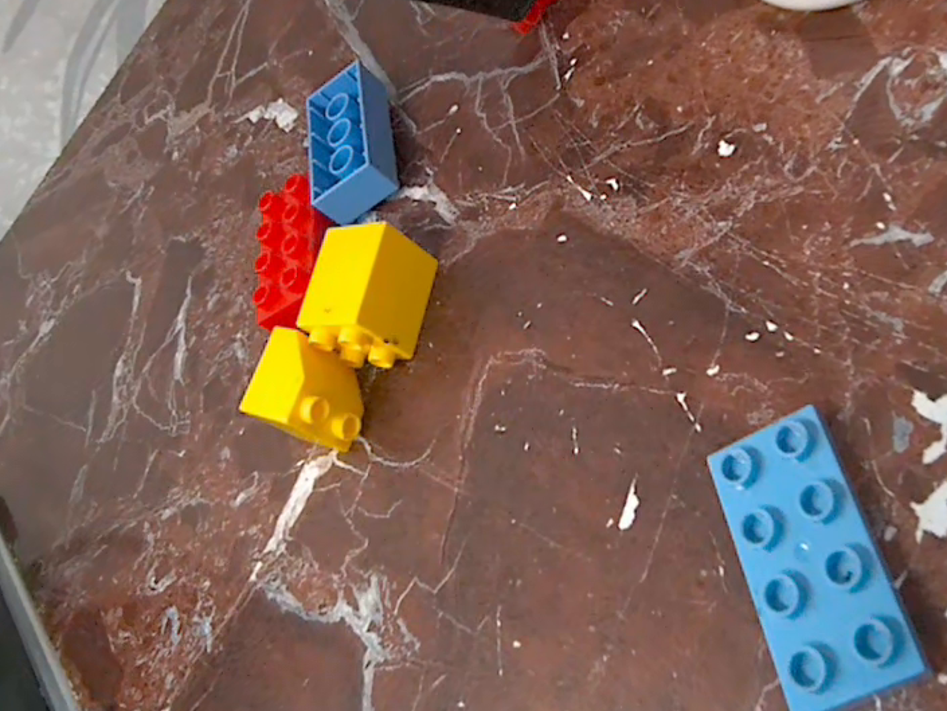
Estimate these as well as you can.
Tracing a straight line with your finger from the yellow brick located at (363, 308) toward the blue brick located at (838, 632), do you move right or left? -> Right
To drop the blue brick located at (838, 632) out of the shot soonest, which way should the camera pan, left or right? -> Left
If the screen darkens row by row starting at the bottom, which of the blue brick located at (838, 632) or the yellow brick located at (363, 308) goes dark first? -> The blue brick
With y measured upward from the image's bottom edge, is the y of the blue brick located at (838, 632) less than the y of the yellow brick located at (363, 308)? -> Yes
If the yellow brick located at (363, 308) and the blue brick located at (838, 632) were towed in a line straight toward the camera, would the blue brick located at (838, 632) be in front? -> Yes
